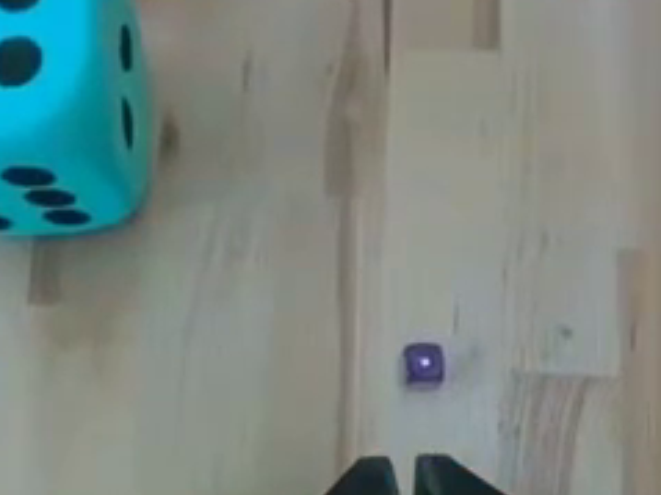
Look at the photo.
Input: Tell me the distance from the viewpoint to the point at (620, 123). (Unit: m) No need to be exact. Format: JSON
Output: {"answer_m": 0.35}
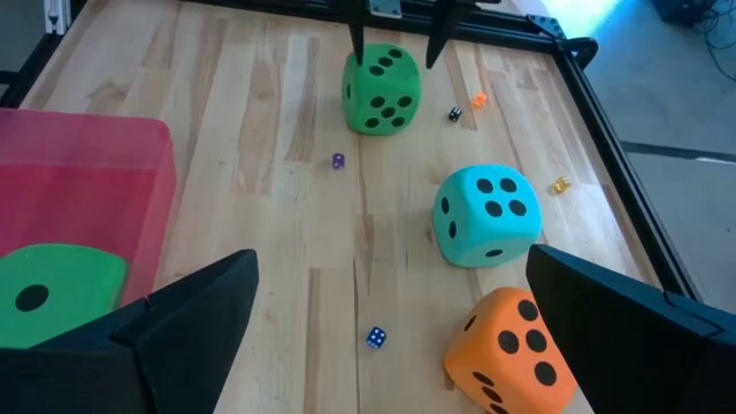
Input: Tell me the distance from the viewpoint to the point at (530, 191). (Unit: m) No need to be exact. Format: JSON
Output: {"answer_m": 0.36}
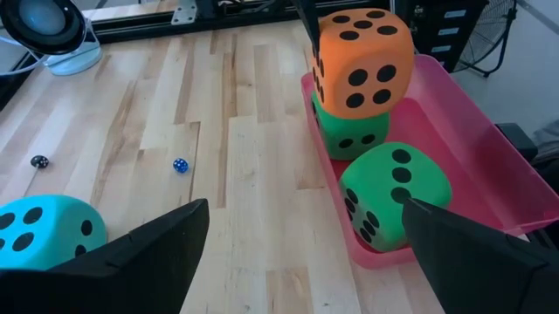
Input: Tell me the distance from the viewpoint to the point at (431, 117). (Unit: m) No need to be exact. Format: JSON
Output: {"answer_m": 0.40}
